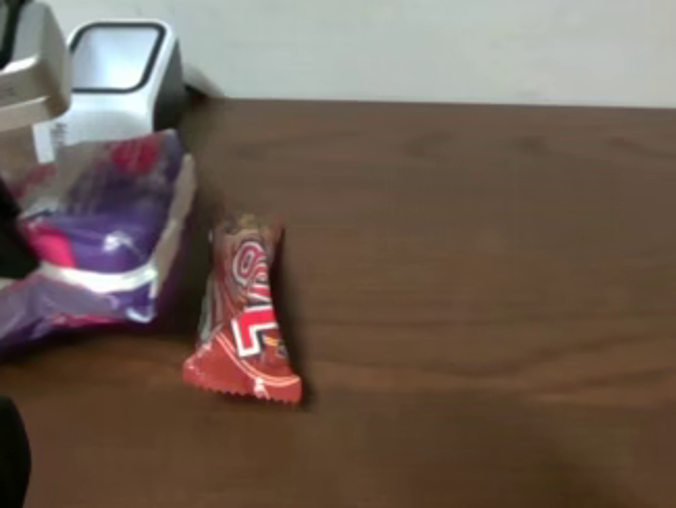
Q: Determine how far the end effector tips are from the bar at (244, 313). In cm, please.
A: It measures 23cm.
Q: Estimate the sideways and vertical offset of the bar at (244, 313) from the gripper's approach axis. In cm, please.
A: Move the gripper 5cm left and 11cm down.
